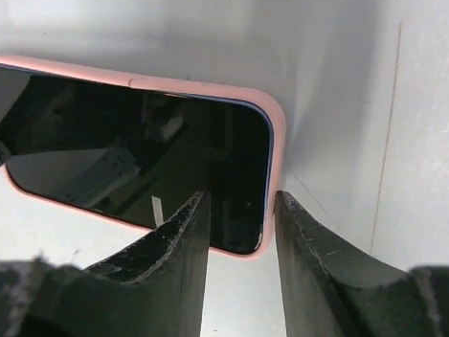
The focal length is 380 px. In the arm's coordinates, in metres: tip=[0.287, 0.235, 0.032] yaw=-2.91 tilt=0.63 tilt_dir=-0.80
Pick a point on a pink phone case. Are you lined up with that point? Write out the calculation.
Pink phone case: at (258, 98)
Where the gripper would land if lowered straight down: (243, 191)
Offset right in the picture: about 0.006 m
Offset up in the picture: about 0.039 m
Picture right, in the arm's axes = (cos(yaw), sin(yaw)) = (cos(-2.91), sin(-2.91)) = (-0.973, -0.230)
Picture up, in the arm's axes = (-sin(yaw), cos(yaw)) = (0.230, -0.973)
Move = offset right * picture right + offset up * picture up = 0.006 * (-0.973, -0.230) + 0.039 * (0.230, -0.973) = (0.003, -0.039) m
New position = tip + move = (0.287, 0.235) + (0.003, -0.039) = (0.290, 0.196) m
Length of the move = sqrt(0.003^2 + (-0.039)^2) = 0.039 m
Lined up (within 0.02 m)? 0.039 >= 0.02, so no
